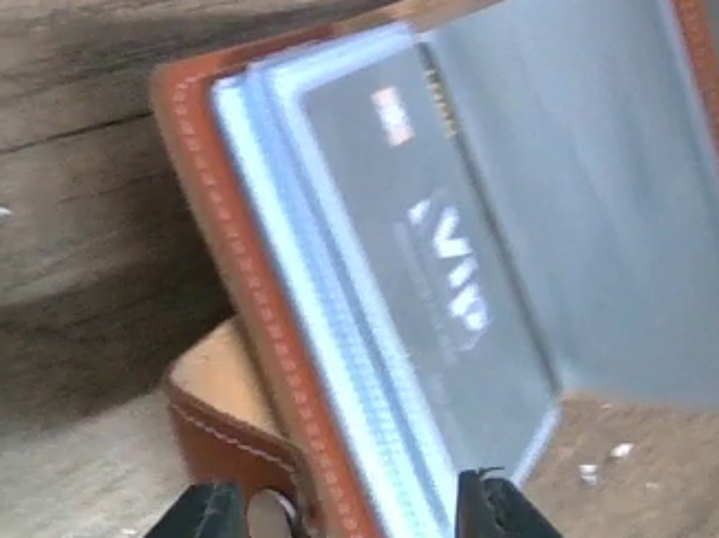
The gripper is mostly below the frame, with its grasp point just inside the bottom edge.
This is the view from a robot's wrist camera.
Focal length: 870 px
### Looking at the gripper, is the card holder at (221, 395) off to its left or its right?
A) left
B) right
A

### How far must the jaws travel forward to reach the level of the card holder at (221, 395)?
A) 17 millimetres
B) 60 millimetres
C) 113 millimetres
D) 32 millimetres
D

